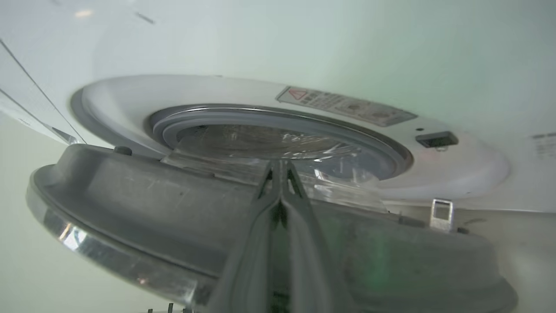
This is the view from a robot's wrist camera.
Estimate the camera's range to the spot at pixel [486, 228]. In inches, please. Approximately 17.8 in
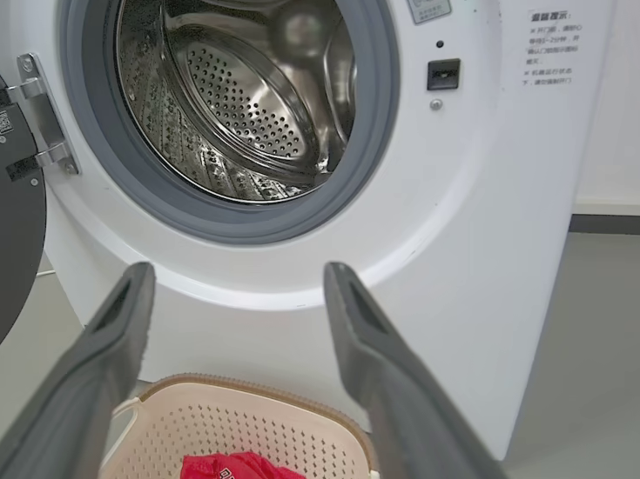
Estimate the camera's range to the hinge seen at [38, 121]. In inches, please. Approximately 16.9 in
